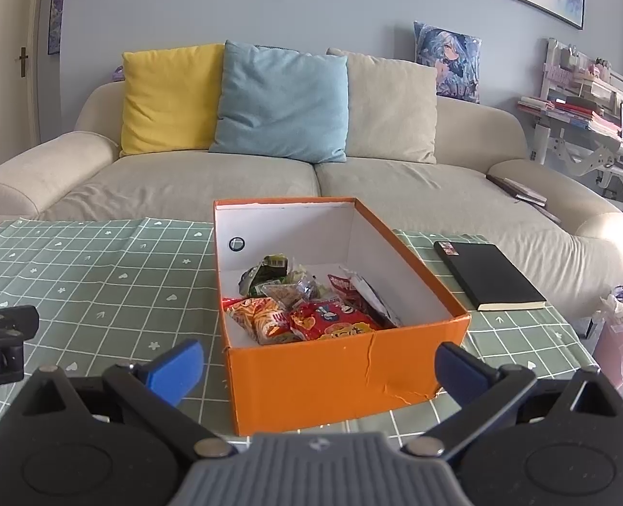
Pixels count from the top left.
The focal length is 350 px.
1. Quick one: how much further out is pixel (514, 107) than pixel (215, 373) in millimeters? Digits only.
1116
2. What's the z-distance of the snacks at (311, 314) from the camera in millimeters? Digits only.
390
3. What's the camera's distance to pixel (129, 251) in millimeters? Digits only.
570
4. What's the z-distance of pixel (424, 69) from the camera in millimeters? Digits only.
1212
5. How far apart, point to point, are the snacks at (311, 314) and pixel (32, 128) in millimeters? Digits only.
3189
